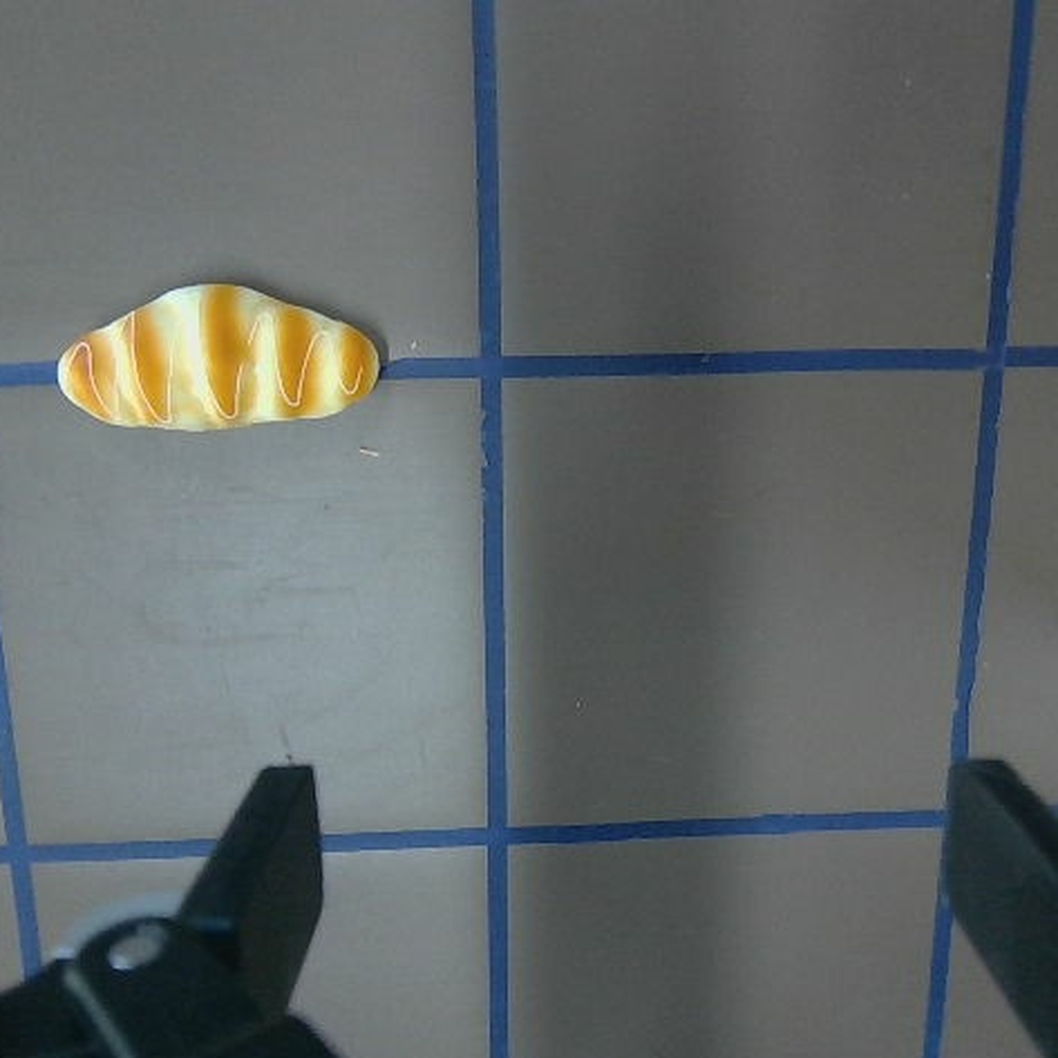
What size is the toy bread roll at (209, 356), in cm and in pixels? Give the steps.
Real size: about 13.0 cm
Endpoints: (58, 373), (367, 339)
Size in the image = sqrt((367 - 58)^2 + (373 - 339)^2) = 311 px
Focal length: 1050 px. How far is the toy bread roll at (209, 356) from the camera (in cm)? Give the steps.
Depth = focal length * real size / size in the image = 1050 * 13.0 / 311 = 43.9 cm
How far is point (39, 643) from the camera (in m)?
0.498
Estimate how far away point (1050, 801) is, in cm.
54.9
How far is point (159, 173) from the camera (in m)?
0.454
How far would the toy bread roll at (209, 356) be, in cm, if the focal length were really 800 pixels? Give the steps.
Depth = focal length * real size / size in the image = 800 * 13.0 / 311 = 33.4 cm
